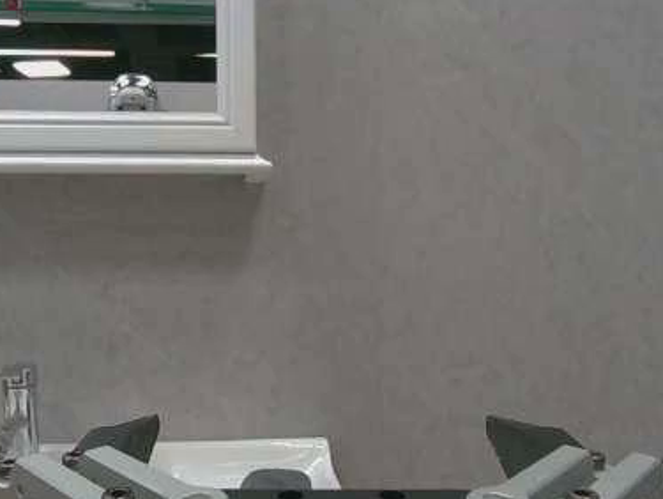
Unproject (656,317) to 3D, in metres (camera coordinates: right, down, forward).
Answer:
(0.480, 0.102, 1.046)

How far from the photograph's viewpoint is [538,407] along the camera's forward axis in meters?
1.018

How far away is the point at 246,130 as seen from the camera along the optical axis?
85.4cm

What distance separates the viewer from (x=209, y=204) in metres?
0.954

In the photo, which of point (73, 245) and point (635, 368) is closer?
point (73, 245)

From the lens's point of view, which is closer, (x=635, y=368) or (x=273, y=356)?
(x=273, y=356)

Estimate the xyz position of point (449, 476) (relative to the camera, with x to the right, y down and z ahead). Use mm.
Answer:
(170, 328, 997)

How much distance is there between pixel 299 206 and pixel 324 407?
28.7cm

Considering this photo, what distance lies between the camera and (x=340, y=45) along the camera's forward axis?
986 millimetres

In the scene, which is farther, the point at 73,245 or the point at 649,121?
the point at 649,121

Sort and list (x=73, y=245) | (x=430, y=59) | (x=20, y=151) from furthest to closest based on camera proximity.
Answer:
(x=430, y=59), (x=73, y=245), (x=20, y=151)

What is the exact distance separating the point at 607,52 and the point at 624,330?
409mm

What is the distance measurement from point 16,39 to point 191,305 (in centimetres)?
40.8

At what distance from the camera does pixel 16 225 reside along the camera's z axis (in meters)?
0.912

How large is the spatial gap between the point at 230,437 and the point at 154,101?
0.466 m

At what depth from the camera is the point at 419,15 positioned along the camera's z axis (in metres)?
1.003

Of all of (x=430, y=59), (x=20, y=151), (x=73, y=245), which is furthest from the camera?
(x=430, y=59)

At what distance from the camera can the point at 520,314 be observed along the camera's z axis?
3.334 feet

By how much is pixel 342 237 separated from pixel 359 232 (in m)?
0.026

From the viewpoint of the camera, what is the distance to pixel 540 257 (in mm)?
1022

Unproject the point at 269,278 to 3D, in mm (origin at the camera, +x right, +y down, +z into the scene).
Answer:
(-87, 41, 964)

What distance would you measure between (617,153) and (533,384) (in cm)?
36.2

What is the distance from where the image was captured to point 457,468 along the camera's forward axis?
3.278ft
